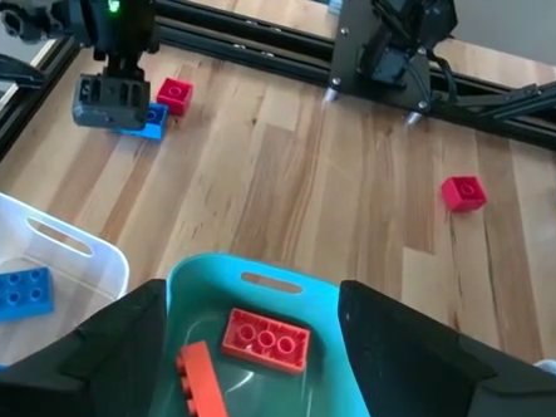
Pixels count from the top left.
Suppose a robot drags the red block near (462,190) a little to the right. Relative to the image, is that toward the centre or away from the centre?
Away from the centre.

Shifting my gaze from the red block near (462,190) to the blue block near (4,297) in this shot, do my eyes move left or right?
Left.

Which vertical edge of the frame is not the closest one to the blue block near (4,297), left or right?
Right.

